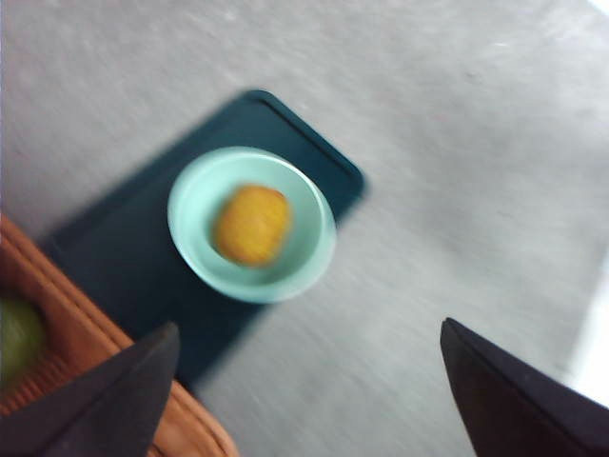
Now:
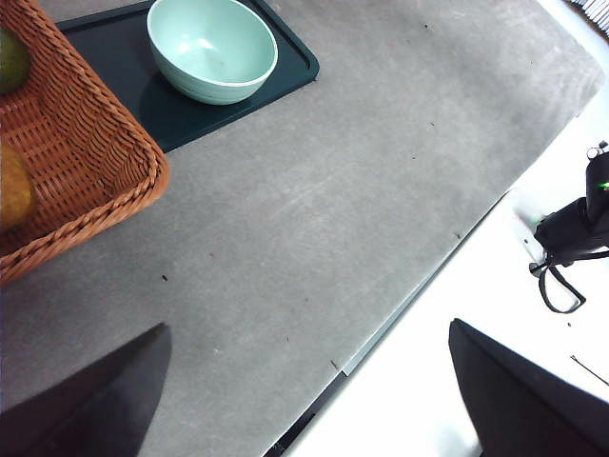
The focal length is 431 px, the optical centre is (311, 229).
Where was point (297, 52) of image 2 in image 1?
[338, 168]
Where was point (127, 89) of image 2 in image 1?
[158, 293]
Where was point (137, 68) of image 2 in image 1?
[165, 257]
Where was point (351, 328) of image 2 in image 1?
out of view
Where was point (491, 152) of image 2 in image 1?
[575, 231]
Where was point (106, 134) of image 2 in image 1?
hidden
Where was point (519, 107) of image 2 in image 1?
[592, 155]
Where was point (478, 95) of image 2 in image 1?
[545, 154]
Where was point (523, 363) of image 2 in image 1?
on the gripper
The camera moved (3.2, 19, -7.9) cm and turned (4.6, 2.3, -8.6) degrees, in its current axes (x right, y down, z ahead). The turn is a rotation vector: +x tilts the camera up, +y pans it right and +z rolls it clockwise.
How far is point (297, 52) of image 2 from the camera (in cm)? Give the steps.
Same point in image 1: (338, 168)
Lens distortion: small
Without the rotation = (338, 168) rotated by (-4.6, -2.3, 8.6) degrees = (327, 206)
Disparity in y = 206 − 52 = 154 px
Pixels from centre = 206 − 229 = -23 px
Depth = (focal length × move down − pixels from centre × move ahead) / disparity = (431 × 19 − (-23) × (-7.9)) / 154 = (8189 − 181.7) / 154 = 8007.3 / 154 = 52.0 cm
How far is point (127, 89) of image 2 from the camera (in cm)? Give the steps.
Same point in image 1: (158, 293)
Lens distortion: small
Without the rotation = (158, 293) rotated by (-4.6, -2.3, 8.6) degrees = (125, 304)
Disparity in y = 304 − 89 = 215 px
Pixels from centre = 304 − 229 = 75 px
Depth = (focal length × move down − pixels from centre × move ahead) / disparity = (431 × 19 − 75 × (-7.9)) / 215 = (8189 − (-592.5)) / 215 = 8781.5 / 215 = 40.8 cm
